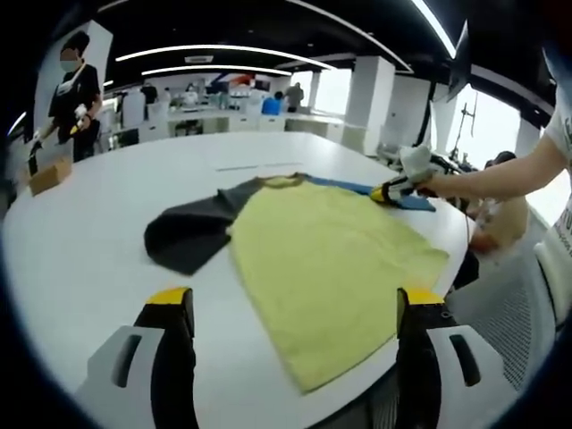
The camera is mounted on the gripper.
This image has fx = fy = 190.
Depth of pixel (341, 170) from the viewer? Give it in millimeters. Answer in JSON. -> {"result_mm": 650}
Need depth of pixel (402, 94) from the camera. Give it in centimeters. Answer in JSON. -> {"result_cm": 352.6}
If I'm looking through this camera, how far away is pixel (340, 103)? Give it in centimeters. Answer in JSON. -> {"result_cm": 452.2}
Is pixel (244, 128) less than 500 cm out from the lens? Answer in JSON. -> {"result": true}
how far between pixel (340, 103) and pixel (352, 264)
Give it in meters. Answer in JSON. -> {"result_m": 5.375}
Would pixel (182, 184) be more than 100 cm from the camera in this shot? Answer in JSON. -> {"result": false}
